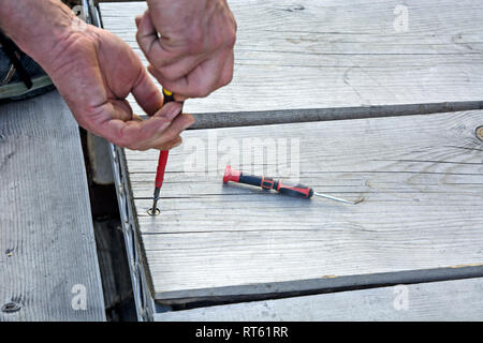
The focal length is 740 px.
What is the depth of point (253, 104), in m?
0.88
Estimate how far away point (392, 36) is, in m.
0.99
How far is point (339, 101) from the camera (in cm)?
90.0
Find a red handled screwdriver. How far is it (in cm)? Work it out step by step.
Pixel: (277, 185)
Endpoints: (224, 174), (360, 202)
Size in pixels = √((360 − 224)² + (202 − 174)²) = 139 px
Real size ≈ 15.0 cm
Distance = focal length × real size / size in pixels = 740 × 15.0 / 139 = 79.9 cm
